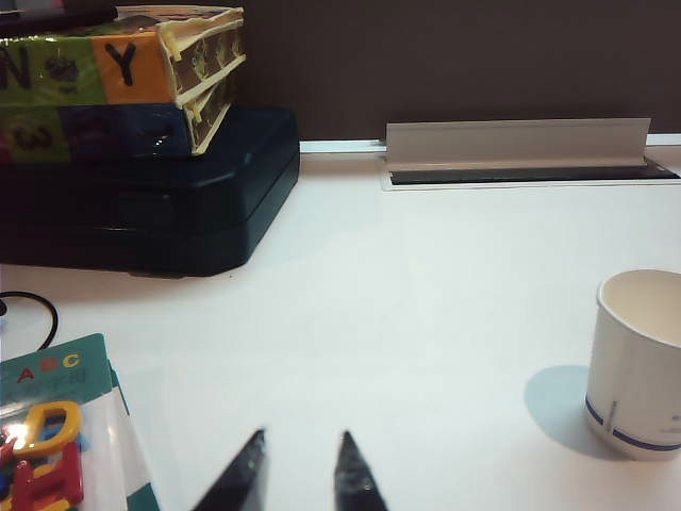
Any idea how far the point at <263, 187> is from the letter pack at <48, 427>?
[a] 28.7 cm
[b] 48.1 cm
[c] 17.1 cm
a
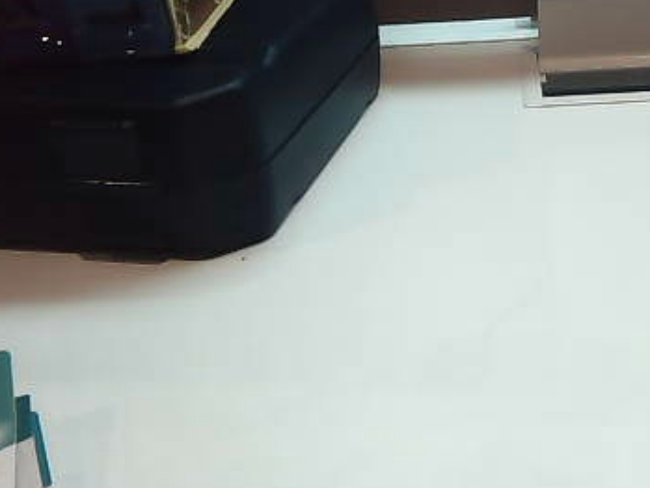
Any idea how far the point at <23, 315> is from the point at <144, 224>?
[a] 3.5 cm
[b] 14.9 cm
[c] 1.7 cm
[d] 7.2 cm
d
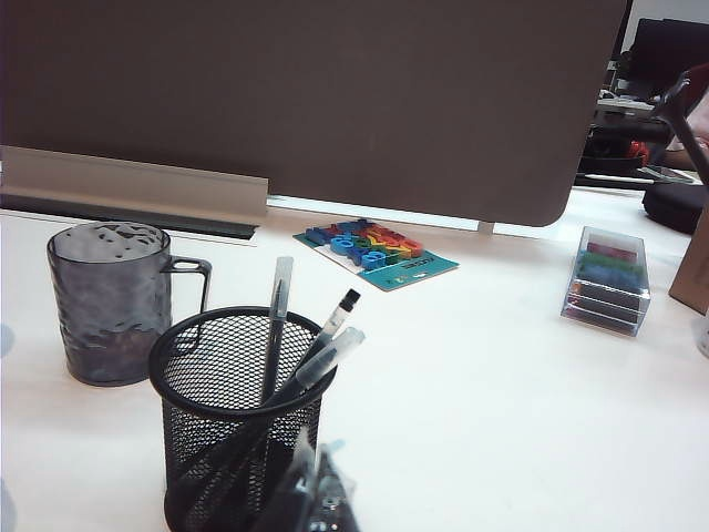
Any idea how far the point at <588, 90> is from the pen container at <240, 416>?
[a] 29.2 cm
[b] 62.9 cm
b
